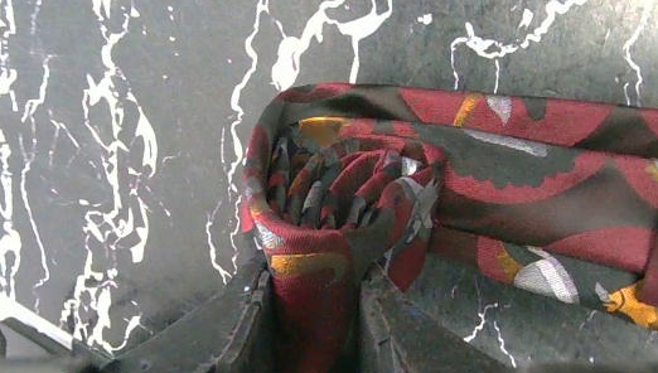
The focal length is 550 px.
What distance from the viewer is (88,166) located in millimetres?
286

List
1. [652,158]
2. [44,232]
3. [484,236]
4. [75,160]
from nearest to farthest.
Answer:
[652,158] → [484,236] → [75,160] → [44,232]

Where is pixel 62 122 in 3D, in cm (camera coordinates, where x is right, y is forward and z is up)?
(-14.2, 28.9, 3.4)

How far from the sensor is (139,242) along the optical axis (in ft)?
0.91

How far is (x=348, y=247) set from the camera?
115mm

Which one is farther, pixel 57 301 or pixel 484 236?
pixel 57 301

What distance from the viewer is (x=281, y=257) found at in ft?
0.37

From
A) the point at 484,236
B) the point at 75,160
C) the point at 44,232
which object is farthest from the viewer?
the point at 44,232

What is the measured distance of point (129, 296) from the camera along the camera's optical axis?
0.29 m

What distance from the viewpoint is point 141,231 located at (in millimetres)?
276

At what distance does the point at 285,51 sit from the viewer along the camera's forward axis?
212 mm

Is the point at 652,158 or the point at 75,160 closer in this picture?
the point at 652,158

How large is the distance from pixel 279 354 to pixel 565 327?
0.347 ft

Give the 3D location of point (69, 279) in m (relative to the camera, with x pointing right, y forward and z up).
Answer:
(-0.153, 0.317, -0.055)

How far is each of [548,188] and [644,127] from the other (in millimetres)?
30

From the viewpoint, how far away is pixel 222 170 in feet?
0.79

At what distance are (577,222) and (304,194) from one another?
8.1 cm

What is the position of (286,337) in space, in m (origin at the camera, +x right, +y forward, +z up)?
(-0.010, 0.124, -0.035)

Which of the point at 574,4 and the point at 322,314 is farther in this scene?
the point at 574,4

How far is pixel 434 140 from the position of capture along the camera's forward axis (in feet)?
0.59

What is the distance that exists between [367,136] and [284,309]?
0.07 meters

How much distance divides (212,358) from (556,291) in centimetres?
12.3

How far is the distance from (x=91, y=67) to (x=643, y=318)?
0.26 m
